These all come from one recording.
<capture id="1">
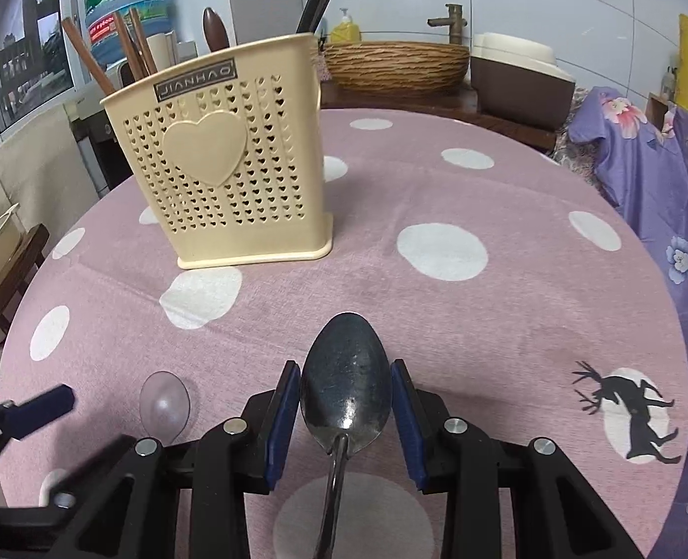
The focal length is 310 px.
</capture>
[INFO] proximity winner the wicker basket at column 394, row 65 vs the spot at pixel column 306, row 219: spot at pixel column 306, row 219
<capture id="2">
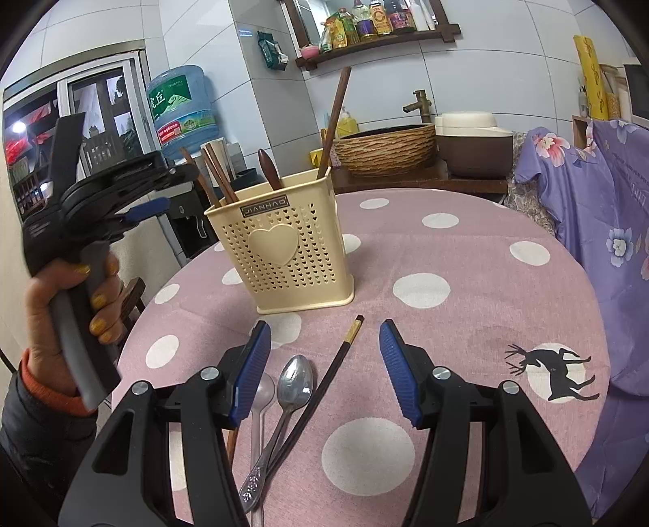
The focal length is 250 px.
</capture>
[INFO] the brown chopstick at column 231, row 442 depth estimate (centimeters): 16.9
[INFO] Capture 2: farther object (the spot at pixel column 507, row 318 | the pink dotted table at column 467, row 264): pink dotted table at column 467, row 264
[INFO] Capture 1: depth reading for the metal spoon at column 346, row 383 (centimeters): 10.8
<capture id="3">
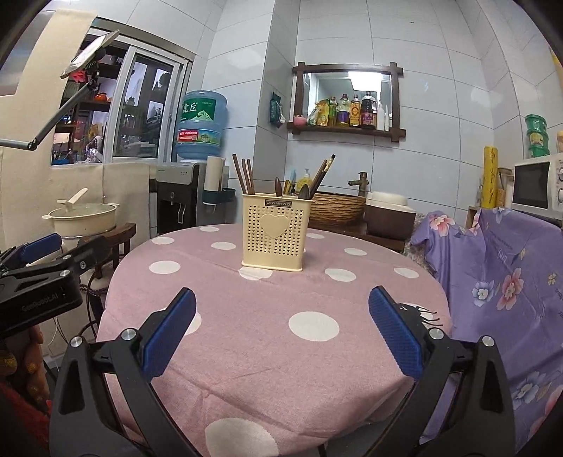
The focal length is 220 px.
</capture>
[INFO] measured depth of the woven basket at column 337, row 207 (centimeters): 95.1
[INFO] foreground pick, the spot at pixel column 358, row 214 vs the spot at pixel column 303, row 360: spot at pixel column 303, row 360
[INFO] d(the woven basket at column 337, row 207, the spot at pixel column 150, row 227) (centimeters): 103.7
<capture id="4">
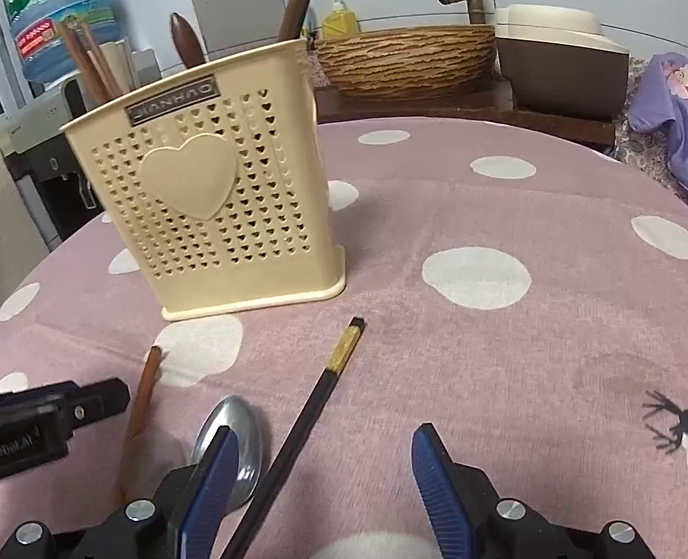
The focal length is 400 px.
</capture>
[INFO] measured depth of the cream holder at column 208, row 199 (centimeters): 20.9
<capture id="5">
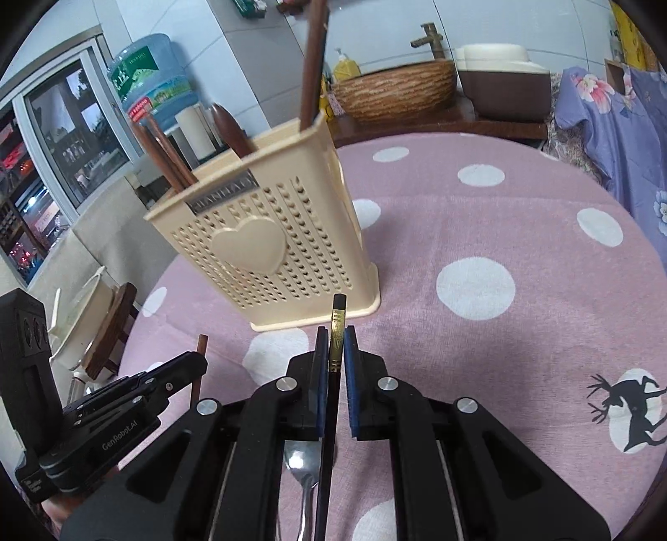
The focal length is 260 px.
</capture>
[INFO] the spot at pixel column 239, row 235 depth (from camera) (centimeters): 15.9
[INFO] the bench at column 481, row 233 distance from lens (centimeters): 23.0
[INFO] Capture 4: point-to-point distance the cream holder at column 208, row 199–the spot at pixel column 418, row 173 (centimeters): 24.7
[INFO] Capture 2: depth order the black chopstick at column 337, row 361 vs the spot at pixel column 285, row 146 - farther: spot at pixel column 285, row 146
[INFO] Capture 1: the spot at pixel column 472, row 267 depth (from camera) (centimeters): 20.7
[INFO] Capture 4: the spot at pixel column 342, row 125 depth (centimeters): 60.7
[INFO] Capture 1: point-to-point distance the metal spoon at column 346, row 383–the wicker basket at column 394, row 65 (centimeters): 67.0
